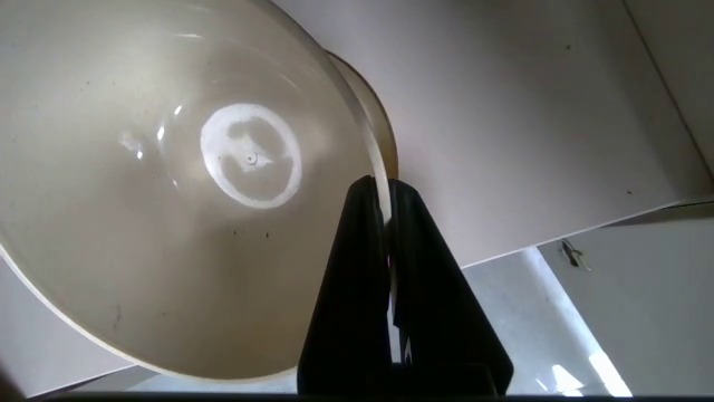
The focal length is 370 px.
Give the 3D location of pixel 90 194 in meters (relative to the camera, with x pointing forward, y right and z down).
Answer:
(0.167, -0.122, -0.002)

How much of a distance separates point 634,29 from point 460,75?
0.08 metres

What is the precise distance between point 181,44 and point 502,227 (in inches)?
6.65

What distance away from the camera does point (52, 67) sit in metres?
0.14

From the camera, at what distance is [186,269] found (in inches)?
7.04

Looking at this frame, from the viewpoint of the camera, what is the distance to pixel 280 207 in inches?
7.35

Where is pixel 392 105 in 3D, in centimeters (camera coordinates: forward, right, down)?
(20.8, 2.1, -5.3)

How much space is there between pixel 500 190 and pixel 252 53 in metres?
0.13

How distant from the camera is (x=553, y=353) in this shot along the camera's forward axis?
519 mm

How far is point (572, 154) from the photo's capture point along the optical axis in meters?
0.18

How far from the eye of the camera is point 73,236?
160 mm

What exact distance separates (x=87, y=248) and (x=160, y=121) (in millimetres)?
66

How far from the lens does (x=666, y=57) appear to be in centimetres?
14.6

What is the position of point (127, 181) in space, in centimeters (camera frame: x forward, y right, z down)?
(17.6, -11.0, -0.9)

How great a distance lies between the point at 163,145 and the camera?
18.1 cm

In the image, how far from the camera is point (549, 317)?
52.6 cm

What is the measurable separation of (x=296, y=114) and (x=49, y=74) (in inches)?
3.84

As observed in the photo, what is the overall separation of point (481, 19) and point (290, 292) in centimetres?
17.5
